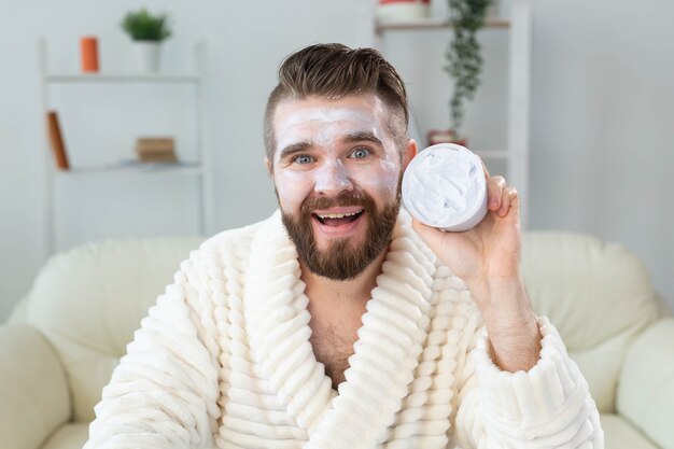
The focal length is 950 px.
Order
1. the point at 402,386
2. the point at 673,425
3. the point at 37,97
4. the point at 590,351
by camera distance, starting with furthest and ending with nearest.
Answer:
the point at 37,97
the point at 590,351
the point at 673,425
the point at 402,386

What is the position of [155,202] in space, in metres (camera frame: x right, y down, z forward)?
(-0.71, -0.08, 3.74)

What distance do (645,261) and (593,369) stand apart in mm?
1409

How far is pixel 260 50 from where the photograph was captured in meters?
3.69

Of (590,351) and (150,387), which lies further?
(590,351)

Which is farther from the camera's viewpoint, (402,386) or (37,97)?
(37,97)

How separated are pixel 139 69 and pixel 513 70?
1328 millimetres

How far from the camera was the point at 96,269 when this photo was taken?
2508mm

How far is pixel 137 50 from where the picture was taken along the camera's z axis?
340 cm

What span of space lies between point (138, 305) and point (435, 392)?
40.8 inches

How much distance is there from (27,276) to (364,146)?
8.05ft

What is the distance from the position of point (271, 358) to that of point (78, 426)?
35.3 inches

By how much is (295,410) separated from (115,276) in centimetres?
98

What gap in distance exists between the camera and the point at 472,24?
10.7ft

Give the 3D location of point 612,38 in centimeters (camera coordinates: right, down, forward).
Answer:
(106, -71, 365)

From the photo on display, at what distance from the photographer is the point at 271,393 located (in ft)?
5.62

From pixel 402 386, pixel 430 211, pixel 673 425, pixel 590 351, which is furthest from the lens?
pixel 590 351

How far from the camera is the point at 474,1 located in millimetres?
3234

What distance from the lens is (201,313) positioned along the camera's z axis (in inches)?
68.3

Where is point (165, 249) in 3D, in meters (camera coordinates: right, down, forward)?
(-0.46, 0.07, 2.56)

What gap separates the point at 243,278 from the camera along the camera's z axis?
5.91ft

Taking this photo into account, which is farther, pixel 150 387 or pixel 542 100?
pixel 542 100

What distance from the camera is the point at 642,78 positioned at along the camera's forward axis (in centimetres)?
366
